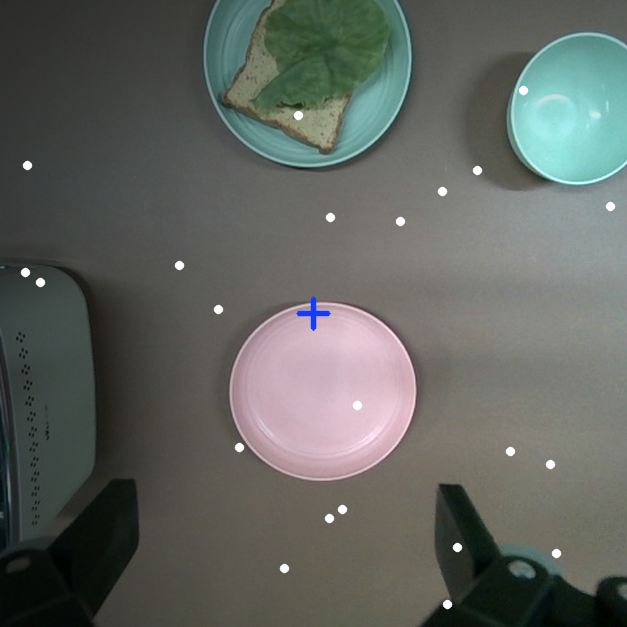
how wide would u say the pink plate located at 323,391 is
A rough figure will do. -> 20 centimetres
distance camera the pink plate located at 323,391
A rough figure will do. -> 56 centimetres
